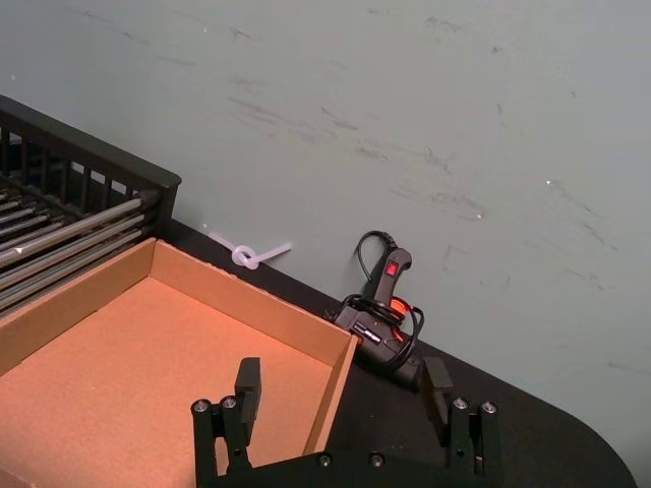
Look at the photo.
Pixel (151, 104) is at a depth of 17 in.
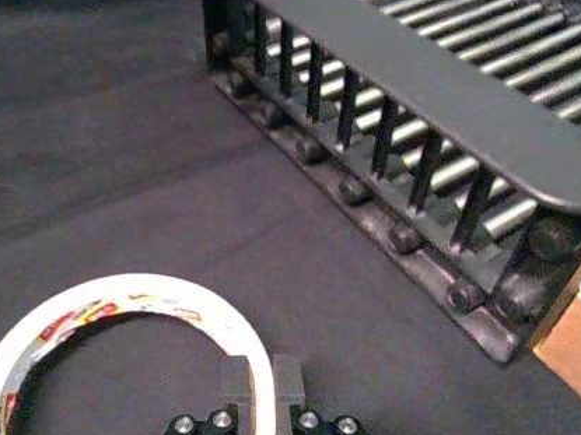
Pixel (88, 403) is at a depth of 7 in.
